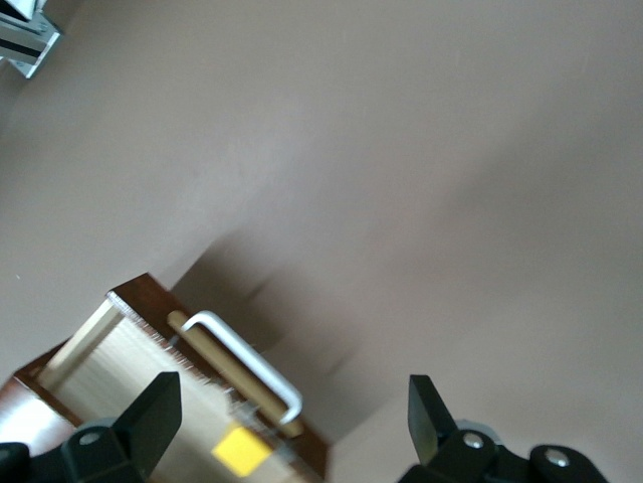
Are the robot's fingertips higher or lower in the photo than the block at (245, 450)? In the photo, the robot's fingertips appear higher than the block at (245, 450).
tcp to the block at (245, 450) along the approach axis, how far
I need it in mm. 257mm along the approach axis.
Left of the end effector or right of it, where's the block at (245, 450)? I'd say left.
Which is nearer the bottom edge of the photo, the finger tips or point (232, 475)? Point (232, 475) is closer to the bottom edge than the finger tips.
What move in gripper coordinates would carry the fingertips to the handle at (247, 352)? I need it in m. In the tool frame, the offset from the fingertips to the handle at (247, 352) is 0.073m left, 0.095m down and 0.267m forward.
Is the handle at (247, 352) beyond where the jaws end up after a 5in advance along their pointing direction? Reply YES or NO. YES.
